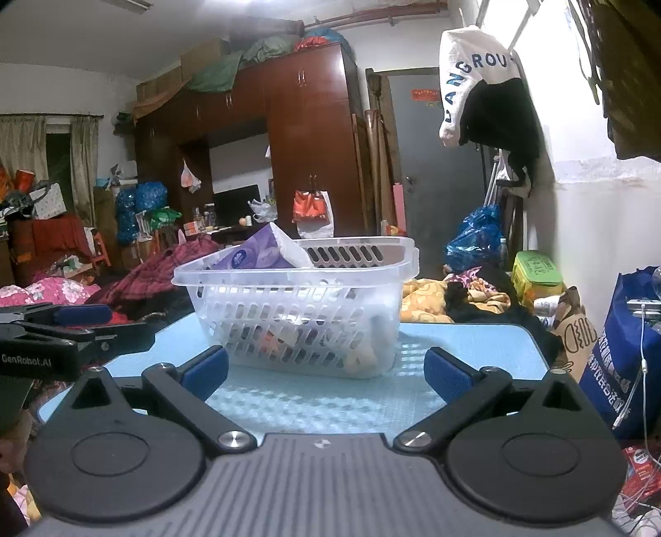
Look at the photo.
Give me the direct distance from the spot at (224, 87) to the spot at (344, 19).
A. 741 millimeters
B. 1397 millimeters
B
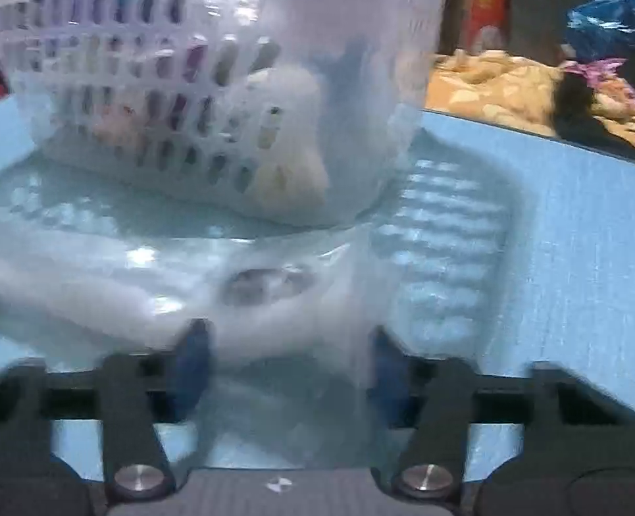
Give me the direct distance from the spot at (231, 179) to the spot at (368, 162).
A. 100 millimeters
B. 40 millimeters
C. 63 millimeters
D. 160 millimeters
C
